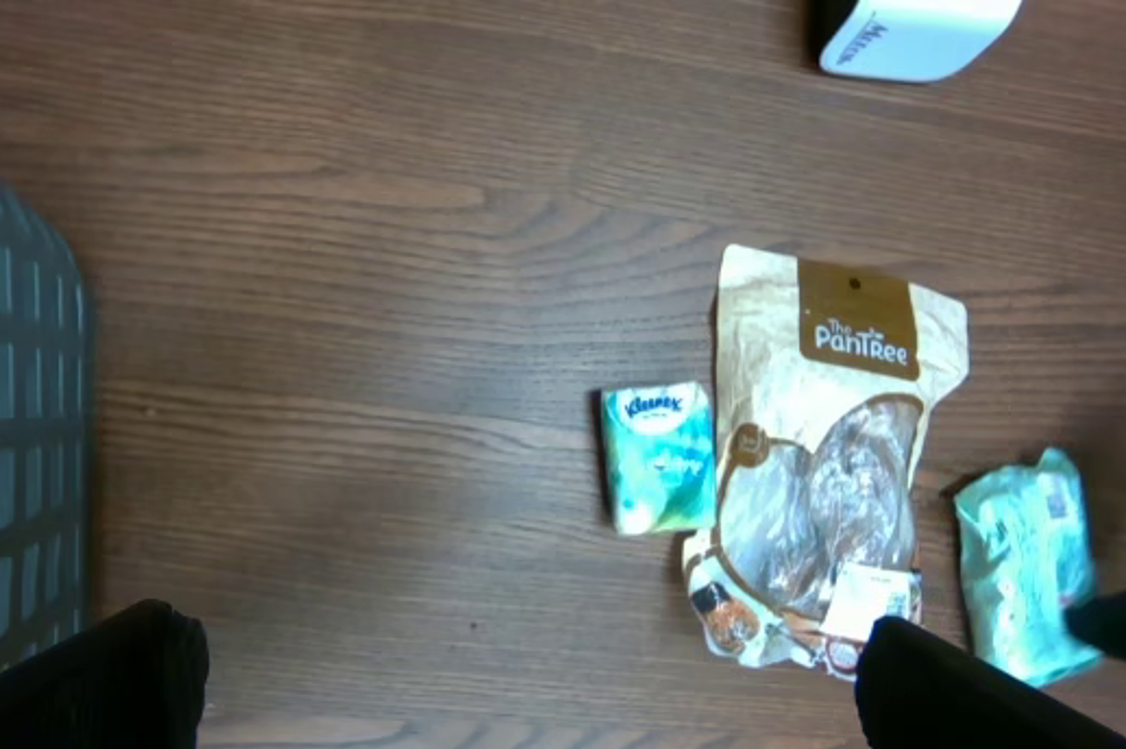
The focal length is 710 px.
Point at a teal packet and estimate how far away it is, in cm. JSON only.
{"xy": [1022, 512], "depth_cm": 40.0}
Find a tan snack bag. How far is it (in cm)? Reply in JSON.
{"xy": [841, 355], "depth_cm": 37.9}
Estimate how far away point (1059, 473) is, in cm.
40.0
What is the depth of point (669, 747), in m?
0.390
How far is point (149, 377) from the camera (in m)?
0.356
